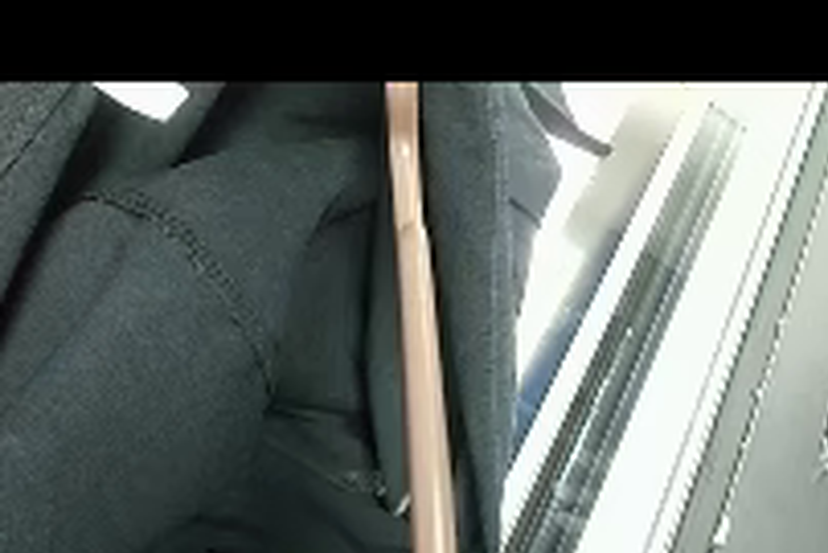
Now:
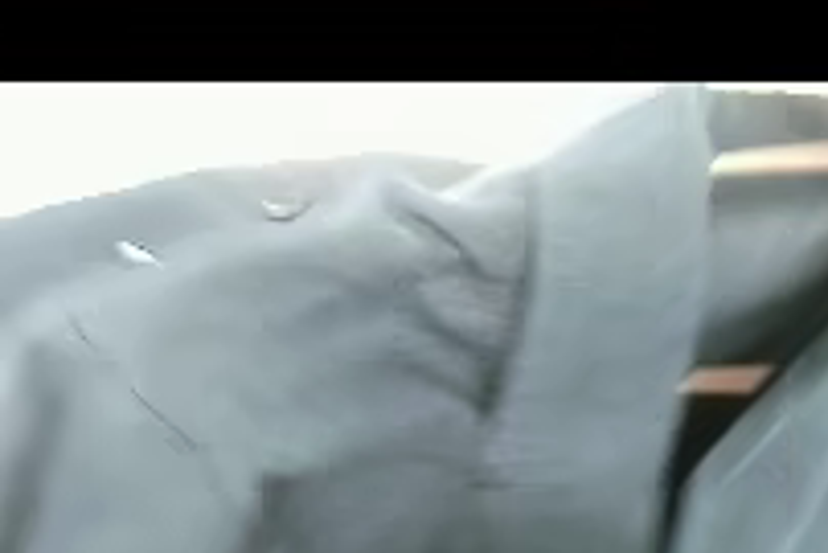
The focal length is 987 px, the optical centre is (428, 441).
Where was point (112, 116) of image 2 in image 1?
out of view
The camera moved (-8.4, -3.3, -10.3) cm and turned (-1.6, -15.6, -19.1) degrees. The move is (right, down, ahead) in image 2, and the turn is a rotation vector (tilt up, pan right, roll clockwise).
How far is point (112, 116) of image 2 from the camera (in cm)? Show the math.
Match in image 1: out of view, so can't triangulate
Estimated depth ≈ 45.2 cm
